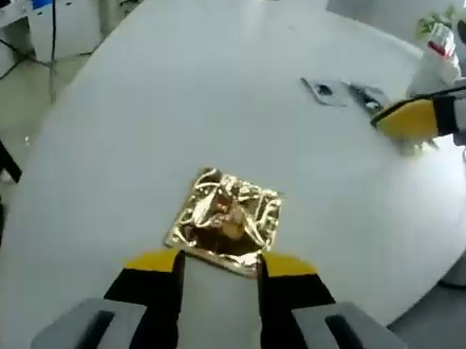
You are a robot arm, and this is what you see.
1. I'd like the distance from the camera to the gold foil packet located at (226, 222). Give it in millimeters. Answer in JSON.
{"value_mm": 138}
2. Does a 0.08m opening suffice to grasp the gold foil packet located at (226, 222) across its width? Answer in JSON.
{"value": true}
